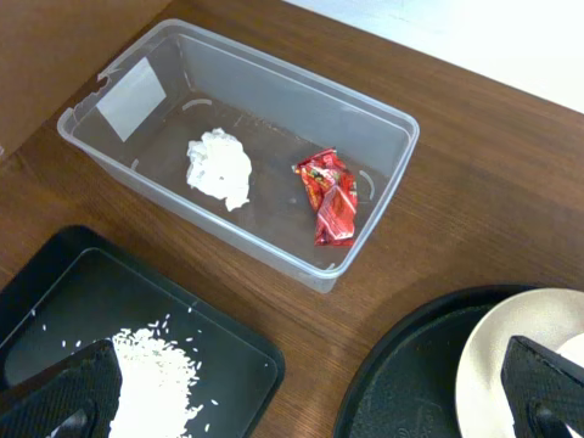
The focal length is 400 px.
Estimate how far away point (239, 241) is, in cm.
39.1
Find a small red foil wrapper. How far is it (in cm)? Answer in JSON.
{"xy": [329, 180], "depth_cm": 42.7}
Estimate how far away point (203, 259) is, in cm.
42.3
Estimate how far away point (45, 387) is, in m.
0.070
